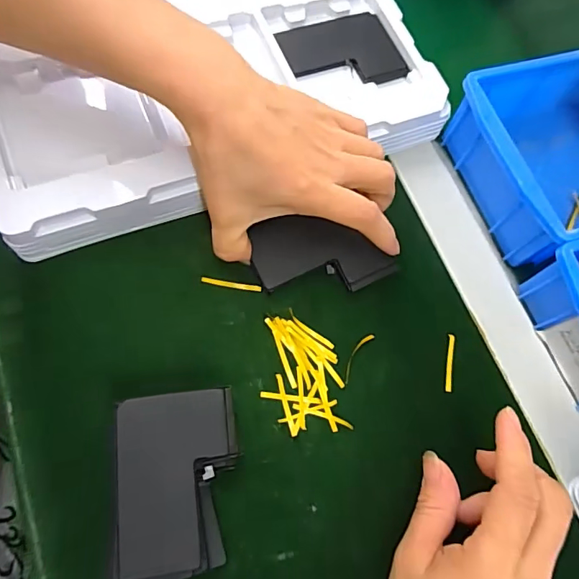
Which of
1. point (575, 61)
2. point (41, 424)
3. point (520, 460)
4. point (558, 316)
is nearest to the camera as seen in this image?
point (520, 460)

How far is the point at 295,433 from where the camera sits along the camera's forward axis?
0.281 m

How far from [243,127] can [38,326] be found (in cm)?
17.5

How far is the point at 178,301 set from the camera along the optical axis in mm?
303

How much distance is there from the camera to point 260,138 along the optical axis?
253mm

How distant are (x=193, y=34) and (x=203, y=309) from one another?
0.519 feet

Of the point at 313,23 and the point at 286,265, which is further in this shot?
the point at 313,23

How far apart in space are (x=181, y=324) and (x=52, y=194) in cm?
11.1

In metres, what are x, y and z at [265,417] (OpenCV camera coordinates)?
(-0.015, 0.079, 0.284)

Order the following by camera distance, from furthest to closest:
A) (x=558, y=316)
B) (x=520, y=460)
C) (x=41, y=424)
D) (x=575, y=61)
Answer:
(x=575, y=61) > (x=558, y=316) > (x=41, y=424) > (x=520, y=460)

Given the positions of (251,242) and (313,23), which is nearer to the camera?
(251,242)

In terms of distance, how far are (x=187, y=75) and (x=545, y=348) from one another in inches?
11.36

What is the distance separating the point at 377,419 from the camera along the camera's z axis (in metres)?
0.291

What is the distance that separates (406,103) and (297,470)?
27.0 centimetres

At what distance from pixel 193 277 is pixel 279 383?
0.090 metres

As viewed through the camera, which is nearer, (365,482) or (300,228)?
(365,482)

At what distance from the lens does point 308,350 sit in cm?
30.2

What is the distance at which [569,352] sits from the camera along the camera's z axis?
0.307 meters

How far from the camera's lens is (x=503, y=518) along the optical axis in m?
0.211

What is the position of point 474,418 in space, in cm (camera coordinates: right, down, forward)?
(12.0, 8.3, 30.0)

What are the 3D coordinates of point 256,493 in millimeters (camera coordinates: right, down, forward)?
(-19, 119, 268)

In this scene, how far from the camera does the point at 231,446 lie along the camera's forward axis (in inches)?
10.14

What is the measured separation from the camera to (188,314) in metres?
0.300
